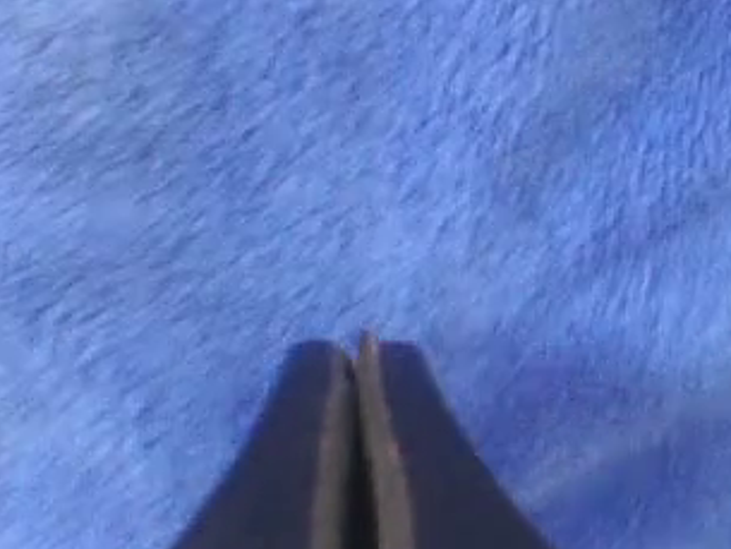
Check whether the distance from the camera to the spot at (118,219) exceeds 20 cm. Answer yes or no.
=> No
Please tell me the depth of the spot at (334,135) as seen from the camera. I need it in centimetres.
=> 12.5
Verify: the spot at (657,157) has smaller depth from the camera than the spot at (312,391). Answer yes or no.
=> No
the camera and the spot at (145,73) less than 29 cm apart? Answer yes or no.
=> Yes
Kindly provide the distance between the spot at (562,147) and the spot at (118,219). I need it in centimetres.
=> 4.8
